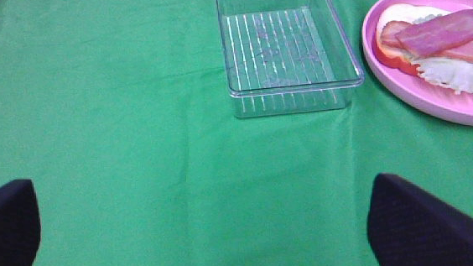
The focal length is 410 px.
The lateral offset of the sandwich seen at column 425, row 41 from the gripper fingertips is 24.4cm right.
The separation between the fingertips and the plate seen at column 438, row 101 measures 39.2cm.
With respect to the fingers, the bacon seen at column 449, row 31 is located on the right.
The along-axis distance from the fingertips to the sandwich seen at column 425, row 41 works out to 33.5cm.
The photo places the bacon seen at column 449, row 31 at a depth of 44.0cm.
